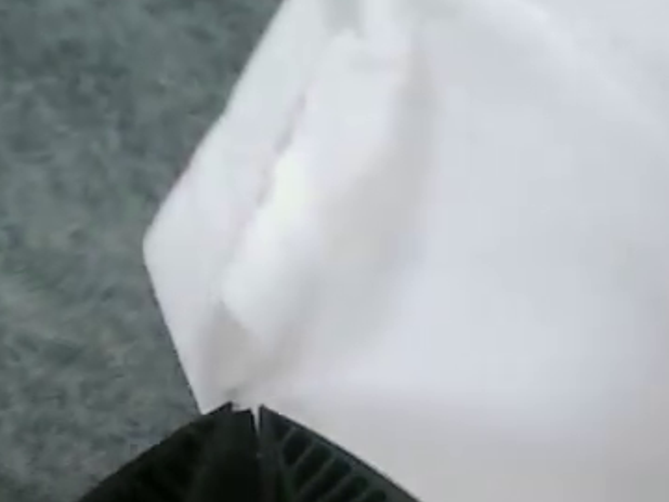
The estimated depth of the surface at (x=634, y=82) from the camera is 12.1 centimeters.
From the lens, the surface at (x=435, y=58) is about 11.8 centimeters away.
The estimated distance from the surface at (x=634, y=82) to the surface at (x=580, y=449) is 6.1 centimeters.
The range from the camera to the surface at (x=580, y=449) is 14.4 centimeters.
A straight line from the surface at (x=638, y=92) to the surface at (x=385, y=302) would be 4.6 centimeters long.
